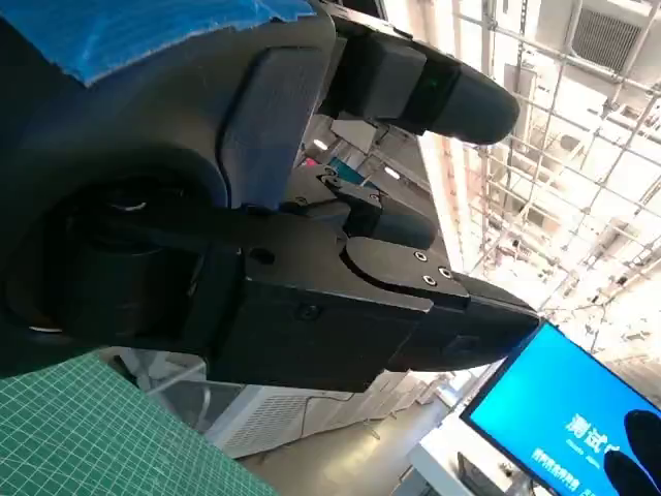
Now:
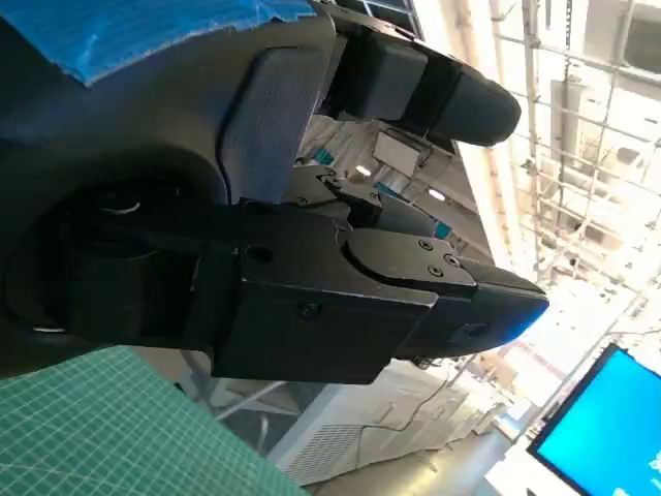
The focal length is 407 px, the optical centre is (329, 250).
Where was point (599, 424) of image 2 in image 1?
[525, 391]
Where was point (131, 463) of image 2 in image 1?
[26, 436]
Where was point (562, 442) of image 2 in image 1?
[491, 409]
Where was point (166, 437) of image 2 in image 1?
[75, 408]
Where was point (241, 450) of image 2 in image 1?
[164, 420]
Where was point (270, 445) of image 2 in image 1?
[212, 417]
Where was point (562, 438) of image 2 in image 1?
[491, 406]
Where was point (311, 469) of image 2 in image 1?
[256, 439]
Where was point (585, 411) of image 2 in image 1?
[514, 380]
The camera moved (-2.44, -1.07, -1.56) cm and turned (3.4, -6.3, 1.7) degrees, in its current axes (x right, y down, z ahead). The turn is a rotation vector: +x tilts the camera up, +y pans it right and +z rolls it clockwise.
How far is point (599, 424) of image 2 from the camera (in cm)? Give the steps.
Match in image 1: (525, 391)
Lens distortion: small
Without the rotation = (525, 391) rotated by (-3.4, 6.3, -1.7) degrees = (594, 422)
Shift in x = 594 - 599 = -5 px, too small to triangulate
Estimated depth: about 93.1 cm
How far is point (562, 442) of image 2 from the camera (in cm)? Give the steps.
Match in image 1: (491, 409)
Lens distortion: small
Without the rotation = (491, 409) rotated by (-3.4, 6.3, -1.7) degrees = (556, 441)
Shift in x = 556 - 562 = -6 px, too small to triangulate
Estimated depth: about 92.5 cm
